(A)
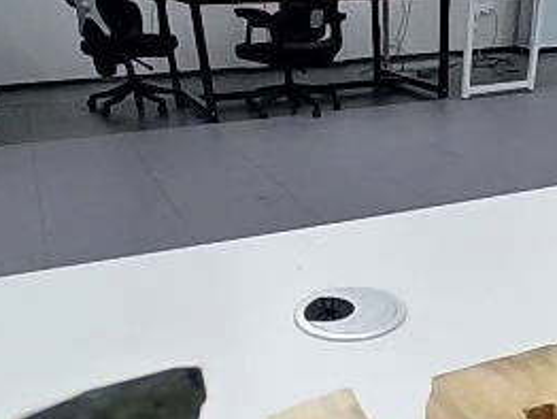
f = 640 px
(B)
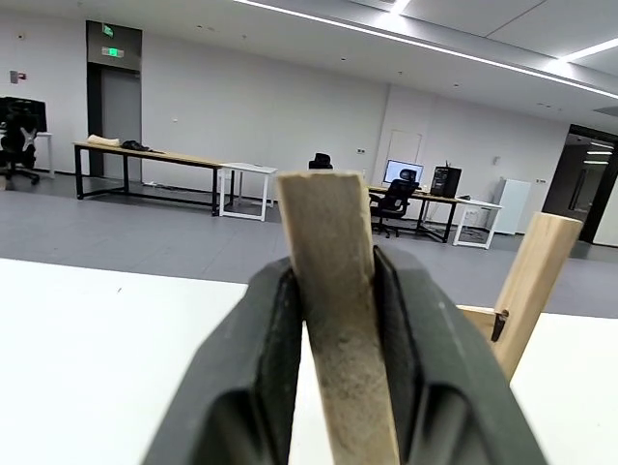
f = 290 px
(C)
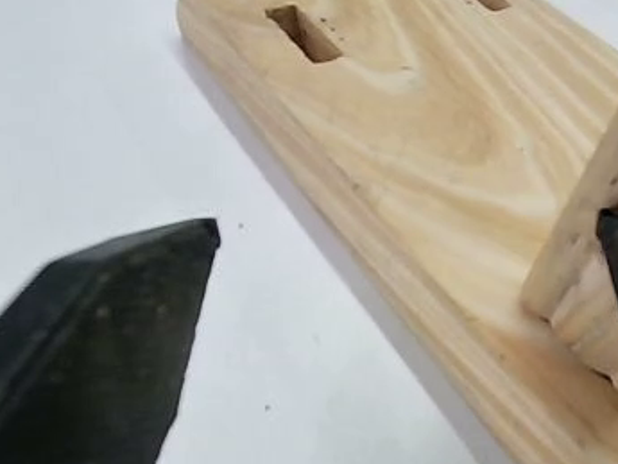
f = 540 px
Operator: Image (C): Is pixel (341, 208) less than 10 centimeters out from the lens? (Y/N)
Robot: N
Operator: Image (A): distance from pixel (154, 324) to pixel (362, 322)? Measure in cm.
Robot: 11.3 centimeters
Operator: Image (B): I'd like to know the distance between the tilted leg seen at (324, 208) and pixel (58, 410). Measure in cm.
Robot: 35.3 centimeters
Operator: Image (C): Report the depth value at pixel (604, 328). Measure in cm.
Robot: 11.5 centimeters
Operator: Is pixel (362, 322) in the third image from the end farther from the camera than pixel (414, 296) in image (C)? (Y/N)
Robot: Y
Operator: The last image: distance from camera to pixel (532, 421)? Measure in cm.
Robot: 12.5 centimeters
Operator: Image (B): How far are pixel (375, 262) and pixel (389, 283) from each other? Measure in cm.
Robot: 1.2 centimeters
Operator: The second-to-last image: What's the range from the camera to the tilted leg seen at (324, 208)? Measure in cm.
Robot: 7.8 centimeters
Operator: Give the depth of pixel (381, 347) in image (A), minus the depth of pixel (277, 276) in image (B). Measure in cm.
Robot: 23.2 centimeters
